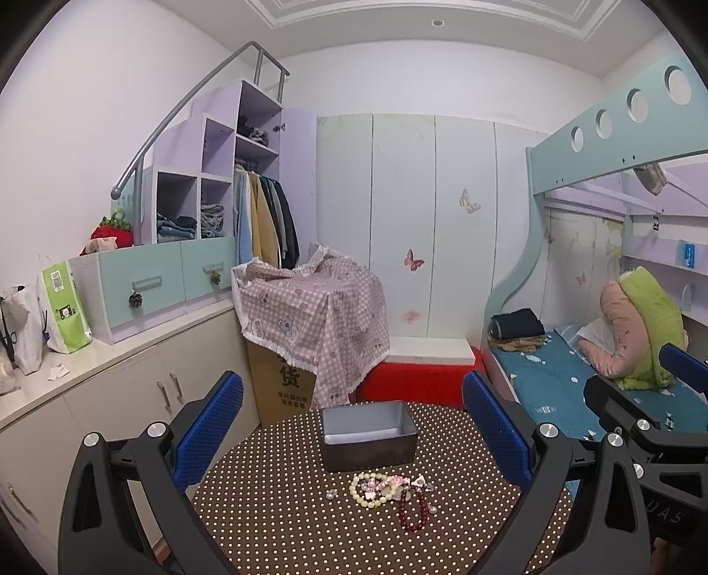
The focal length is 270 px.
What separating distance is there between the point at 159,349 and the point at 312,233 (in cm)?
119.7

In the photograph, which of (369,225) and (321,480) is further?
(369,225)

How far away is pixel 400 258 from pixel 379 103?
1.084 m

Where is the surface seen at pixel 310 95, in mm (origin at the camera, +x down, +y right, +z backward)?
(-1454, -321, -1569)

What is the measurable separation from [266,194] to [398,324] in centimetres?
115.7

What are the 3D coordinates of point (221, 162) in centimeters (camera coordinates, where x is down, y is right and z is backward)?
(-69.8, -69.9, -117.9)

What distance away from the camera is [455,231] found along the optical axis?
158.7cm

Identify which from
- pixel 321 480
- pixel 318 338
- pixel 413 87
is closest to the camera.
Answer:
pixel 321 480

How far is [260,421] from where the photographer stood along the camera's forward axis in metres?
1.321

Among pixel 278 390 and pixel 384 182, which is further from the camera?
pixel 384 182

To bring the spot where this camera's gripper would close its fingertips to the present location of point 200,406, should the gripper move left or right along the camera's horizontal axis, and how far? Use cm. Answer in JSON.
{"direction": "left", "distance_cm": 5.4}

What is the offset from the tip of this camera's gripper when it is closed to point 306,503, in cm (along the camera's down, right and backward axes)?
(25.7, -6.8, -17.2)

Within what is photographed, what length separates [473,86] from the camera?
133.0 cm

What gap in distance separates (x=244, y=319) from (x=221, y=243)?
378mm

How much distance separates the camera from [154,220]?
2.544 ft

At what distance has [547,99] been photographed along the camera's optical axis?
1.206 meters

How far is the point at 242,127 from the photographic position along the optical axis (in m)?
1.265

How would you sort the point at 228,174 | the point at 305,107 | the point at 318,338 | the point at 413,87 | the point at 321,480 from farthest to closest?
the point at 305,107 > the point at 413,87 > the point at 228,174 > the point at 318,338 > the point at 321,480

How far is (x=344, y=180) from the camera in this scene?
1.657 meters

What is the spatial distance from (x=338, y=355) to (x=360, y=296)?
0.460 meters

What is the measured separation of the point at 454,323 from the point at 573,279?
3.062 feet

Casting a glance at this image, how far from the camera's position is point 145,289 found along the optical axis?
0.749 meters

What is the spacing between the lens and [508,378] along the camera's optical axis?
3.742ft

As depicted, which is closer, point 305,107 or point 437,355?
point 437,355

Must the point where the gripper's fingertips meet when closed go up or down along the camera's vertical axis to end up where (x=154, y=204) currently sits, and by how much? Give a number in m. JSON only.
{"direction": "up", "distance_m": 0.372}

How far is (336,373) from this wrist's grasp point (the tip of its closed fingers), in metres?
0.947

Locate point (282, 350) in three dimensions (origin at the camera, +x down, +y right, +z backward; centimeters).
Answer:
(22.5, -30.4, -109.6)
